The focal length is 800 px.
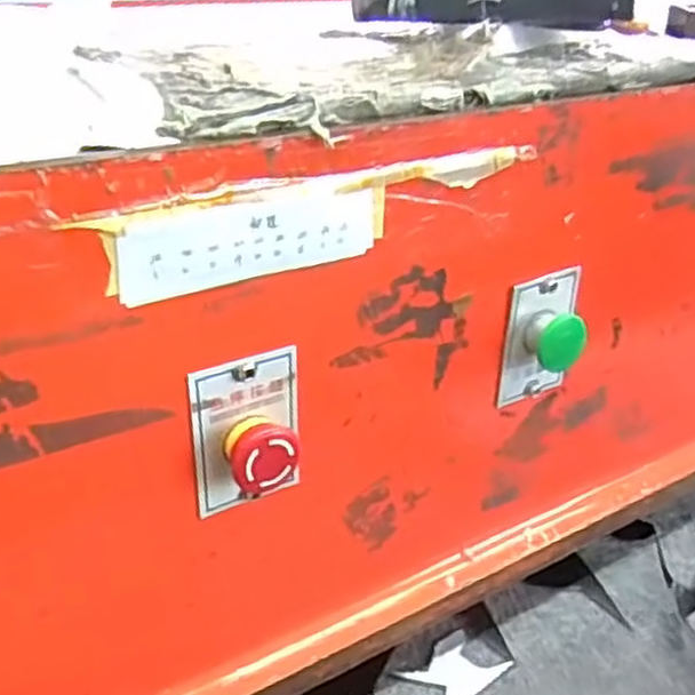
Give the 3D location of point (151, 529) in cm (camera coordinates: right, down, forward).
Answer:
(-10.3, 9.6, 42.4)

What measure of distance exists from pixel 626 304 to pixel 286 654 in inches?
13.11

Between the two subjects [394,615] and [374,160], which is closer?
[374,160]

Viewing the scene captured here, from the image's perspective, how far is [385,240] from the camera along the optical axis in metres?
0.421

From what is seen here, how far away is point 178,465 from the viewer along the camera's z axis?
1.353ft

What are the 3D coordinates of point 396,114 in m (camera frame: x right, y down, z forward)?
(0.024, -0.117, 0.401)

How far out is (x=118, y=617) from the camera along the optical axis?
0.440 m

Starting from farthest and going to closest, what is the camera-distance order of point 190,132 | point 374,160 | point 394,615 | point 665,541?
point 665,541 → point 394,615 → point 374,160 → point 190,132

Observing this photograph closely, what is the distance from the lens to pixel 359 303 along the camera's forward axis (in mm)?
431

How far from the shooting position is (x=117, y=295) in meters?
0.351

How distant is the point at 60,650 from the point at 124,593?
0.043 m

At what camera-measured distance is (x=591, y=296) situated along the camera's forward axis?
54.7 cm

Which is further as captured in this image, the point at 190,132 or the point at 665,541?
the point at 665,541

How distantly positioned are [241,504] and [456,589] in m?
0.198

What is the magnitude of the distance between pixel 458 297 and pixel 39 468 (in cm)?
24.6

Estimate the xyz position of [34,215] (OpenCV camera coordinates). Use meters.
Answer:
(-0.124, -0.052, 0.317)

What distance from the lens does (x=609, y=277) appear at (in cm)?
54.7

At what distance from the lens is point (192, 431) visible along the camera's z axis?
0.406 metres

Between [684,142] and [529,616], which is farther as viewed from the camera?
[529,616]

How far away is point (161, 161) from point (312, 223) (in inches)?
3.29

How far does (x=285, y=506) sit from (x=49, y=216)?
0.220 m

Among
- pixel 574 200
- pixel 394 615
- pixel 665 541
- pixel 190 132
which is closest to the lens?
pixel 190 132

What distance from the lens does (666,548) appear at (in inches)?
27.71
